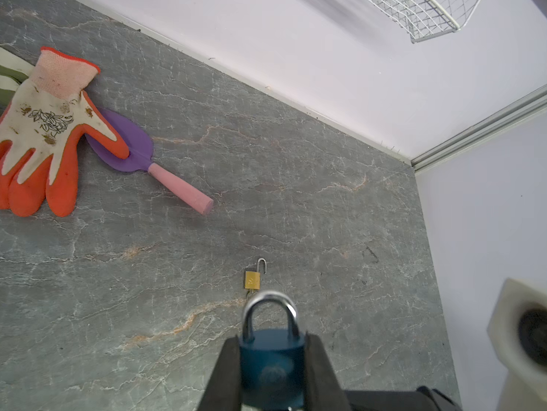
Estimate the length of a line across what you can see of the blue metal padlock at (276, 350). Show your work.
True span ≈ 2.1 cm
Endpoints: (240, 350), (303, 350)
Apparent span = 303 - 240 = 63 px
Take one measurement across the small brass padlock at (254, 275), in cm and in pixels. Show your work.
True span ≈ 5.4 cm
Endpoints: (249, 290), (261, 257)
Apparent span = sqrt((261 - 249)^2 + (290 - 257)^2) = 35 px
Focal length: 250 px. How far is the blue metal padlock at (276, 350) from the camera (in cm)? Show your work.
Distance from the camera = focal length * true span / apparent span = 250 * 2.1 / 63 = 8.3 cm
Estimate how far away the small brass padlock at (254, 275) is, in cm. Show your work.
Distance from the camera = focal length * true span / apparent span = 250 * 5.4 / 35 = 38.6 cm
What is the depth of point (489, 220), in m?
0.593
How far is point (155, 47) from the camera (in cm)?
44.6
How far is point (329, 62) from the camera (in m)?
0.522
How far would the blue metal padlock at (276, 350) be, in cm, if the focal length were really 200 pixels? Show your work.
Distance from the camera = focal length * true span / apparent span = 200 * 2.1 / 63 = 6.7 cm
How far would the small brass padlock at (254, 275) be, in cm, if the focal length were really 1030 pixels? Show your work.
Distance from the camera = focal length * true span / apparent span = 1030 * 5.4 / 35 = 158.9 cm
